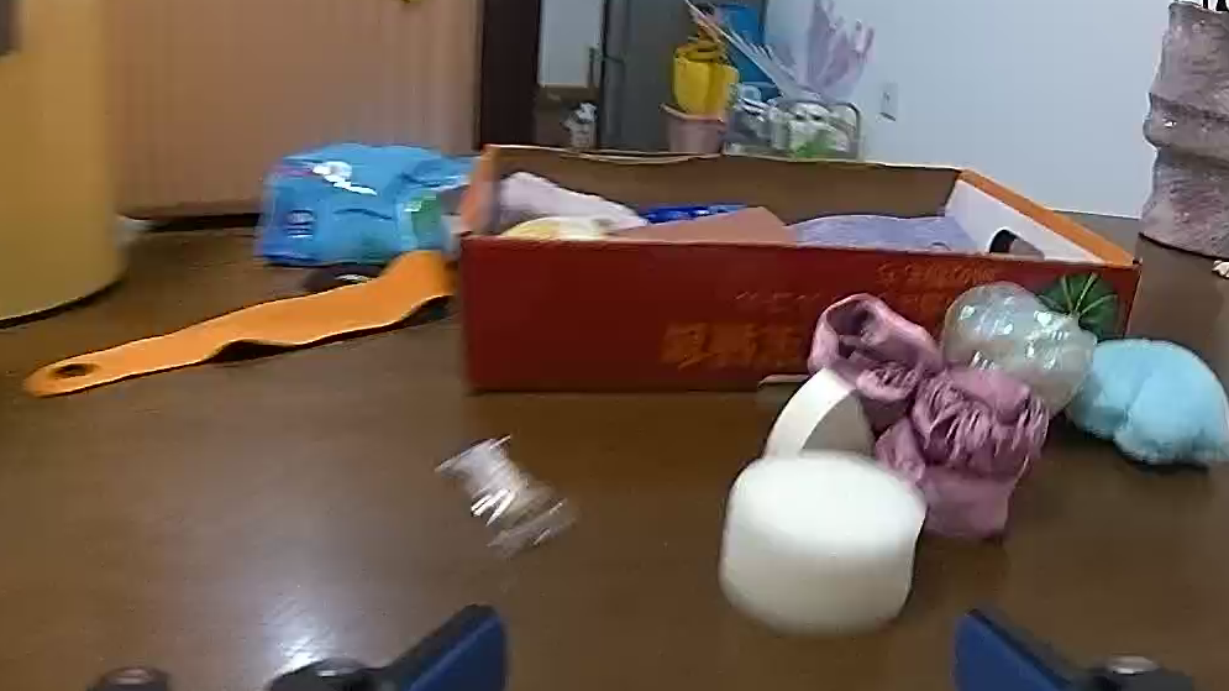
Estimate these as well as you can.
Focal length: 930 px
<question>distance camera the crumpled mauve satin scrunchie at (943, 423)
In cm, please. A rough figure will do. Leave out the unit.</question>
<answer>33</answer>
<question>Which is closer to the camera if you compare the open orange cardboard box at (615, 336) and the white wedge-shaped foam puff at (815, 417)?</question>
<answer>white wedge-shaped foam puff</answer>
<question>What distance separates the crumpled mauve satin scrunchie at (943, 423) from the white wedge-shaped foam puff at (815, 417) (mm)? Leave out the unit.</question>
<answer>47</answer>
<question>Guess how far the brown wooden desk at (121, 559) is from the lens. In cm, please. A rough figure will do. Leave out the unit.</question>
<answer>25</answer>
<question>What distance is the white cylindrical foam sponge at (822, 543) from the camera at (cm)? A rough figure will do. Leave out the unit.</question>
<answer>26</answer>
